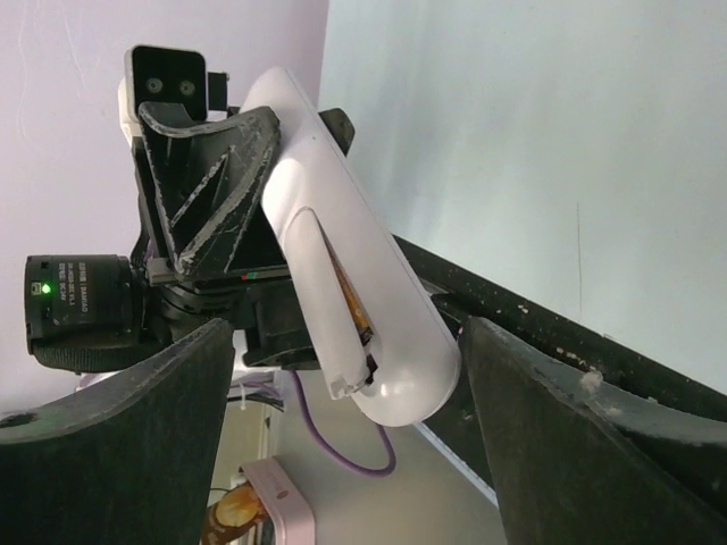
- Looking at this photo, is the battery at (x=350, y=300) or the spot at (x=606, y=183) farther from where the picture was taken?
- the spot at (x=606, y=183)
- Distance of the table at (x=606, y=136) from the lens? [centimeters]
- 29.4 centimeters
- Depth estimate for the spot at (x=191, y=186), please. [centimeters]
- 21.9 centimeters
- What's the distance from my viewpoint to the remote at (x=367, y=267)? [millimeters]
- 147 millimeters
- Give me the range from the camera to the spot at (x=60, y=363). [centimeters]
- 26.6 centimeters
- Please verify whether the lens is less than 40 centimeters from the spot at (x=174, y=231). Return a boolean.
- true
